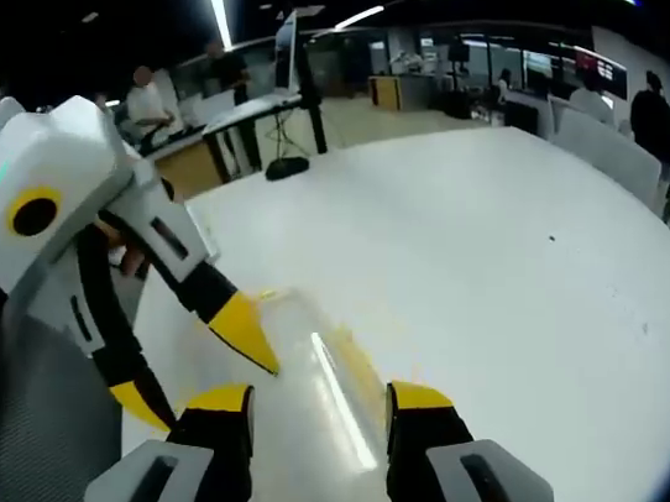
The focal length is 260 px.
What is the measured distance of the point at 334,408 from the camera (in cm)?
17.9

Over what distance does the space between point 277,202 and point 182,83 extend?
521.4 cm

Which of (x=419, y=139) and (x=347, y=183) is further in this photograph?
(x=419, y=139)

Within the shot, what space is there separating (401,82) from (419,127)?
4.371 feet

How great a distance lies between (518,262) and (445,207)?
147 mm

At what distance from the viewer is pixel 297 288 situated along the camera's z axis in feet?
0.938

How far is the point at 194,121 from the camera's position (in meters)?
1.786

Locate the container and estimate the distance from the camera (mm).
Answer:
[319, 427], 168 mm

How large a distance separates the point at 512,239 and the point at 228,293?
348 millimetres

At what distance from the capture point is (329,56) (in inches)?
162.43

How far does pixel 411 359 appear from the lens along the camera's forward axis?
204 mm

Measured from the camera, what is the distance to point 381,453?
146 millimetres

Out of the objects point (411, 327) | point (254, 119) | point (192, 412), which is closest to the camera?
point (192, 412)

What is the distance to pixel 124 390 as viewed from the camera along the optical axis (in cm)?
9.4

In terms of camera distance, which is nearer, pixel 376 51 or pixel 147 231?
pixel 147 231

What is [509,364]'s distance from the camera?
17.8 cm

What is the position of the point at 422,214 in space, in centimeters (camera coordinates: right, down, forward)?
(12.7, -5.3, 36.4)

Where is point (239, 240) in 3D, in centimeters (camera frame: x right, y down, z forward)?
(-14.4, -1.7, 37.7)
